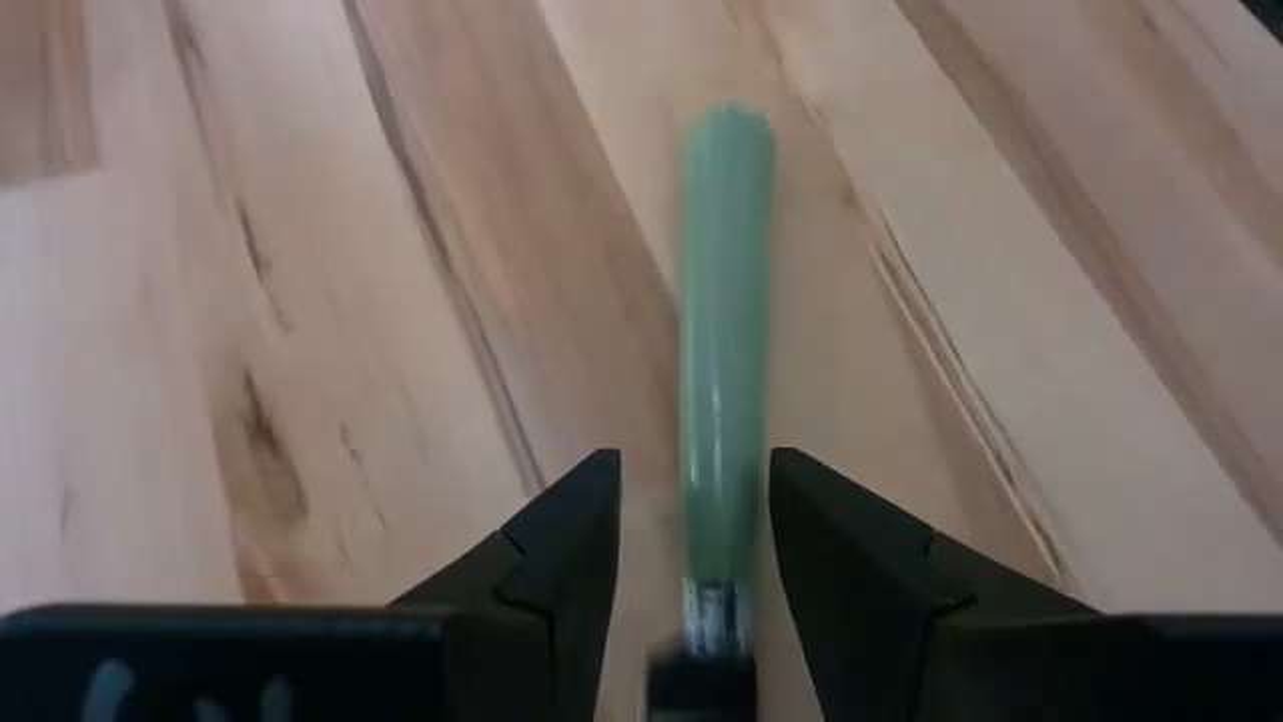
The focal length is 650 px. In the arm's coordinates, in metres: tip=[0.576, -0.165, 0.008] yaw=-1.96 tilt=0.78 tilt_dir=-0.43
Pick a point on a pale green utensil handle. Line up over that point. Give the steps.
Pale green utensil handle: at (728, 143)
Going straight down, the gripper lands at: (705, 480)
Error right in the image: about 0.003 m
Error up in the image: about 0.052 m
Image right, in the arm's axes = (cos(yaw), sin(yaw)) = (cos(-1.96), sin(-1.96)) = (-0.379, -0.925)
Image up, in the arm's axes = (-sin(yaw), cos(yaw)) = (0.925, -0.379)
Move = error right * image right + error up * image up = 0.003 * (-0.379, -0.925) + 0.052 * (0.925, -0.379) = (0.047, -0.022) m
New position = tip + move = (0.576, -0.165) + (0.047, -0.022) = (0.623, -0.187) m
Distance to move = sqrt(0.047^2 + (-0.022)^2) = 0.052 m
Already lined up (within 0.02 m)? 0.052 >= 0.02, so no
